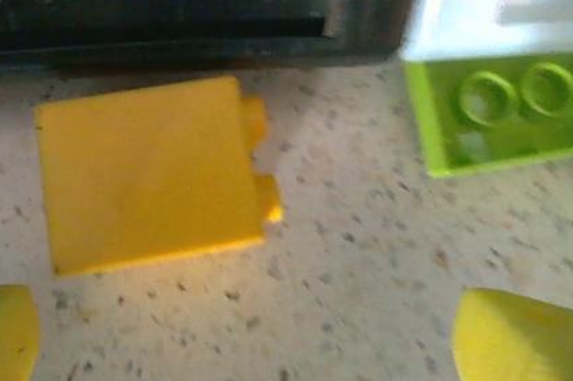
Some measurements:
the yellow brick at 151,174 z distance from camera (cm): 9.7
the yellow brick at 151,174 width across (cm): 3.8
